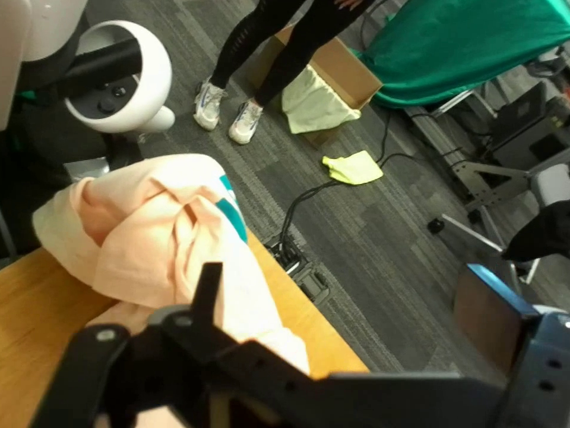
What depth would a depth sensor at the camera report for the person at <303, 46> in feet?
4.9 ft

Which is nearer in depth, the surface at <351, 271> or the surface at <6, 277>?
the surface at <6, 277>

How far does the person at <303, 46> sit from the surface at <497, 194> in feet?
4.4 ft

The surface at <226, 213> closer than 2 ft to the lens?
yes

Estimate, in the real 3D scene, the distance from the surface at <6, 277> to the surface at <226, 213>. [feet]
0.5 ft

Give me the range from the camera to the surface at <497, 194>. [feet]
7.5 ft

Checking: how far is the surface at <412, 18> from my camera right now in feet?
6.8 ft

